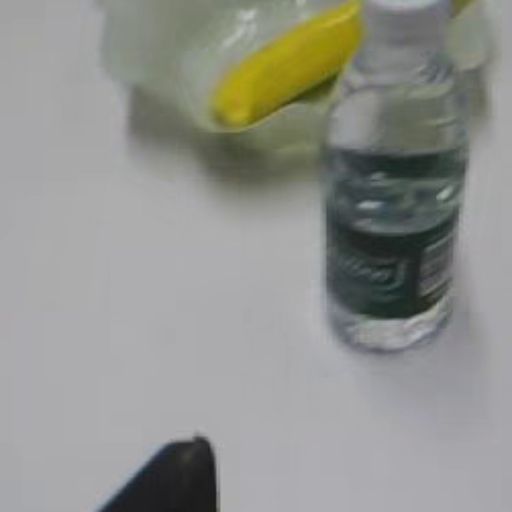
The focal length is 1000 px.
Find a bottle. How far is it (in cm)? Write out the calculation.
Pixel: (396, 131)
Endpoints: (325, 151), (466, 156)
Size in the image = √((466 − 325)² + (156 − 151)²) = 141 px
Physical size ≈ 5.2 cm
Depth = focal length × physical size / size in the image = 1000 × 5.2 / 141 = 36.9 cm
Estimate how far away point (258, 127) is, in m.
0.495
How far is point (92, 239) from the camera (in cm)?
48.8
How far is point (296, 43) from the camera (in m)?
0.532
